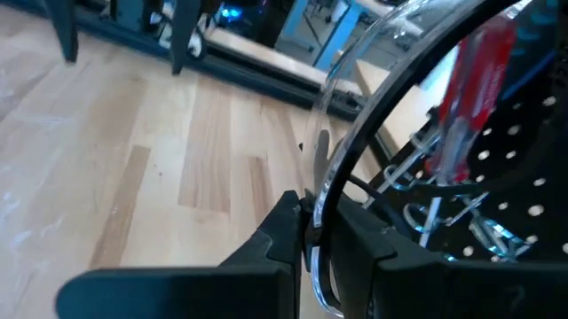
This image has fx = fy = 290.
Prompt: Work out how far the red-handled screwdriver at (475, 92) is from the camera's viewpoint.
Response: 0.164 m

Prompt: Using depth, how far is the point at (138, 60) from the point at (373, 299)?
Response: 0.383 m

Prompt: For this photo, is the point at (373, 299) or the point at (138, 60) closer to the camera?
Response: the point at (373, 299)

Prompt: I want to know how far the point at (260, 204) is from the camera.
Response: 0.274 m

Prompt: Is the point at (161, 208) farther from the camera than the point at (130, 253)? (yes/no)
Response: yes

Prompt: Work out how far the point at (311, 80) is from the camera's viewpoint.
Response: 0.551 m

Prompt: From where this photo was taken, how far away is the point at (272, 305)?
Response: 0.036 m

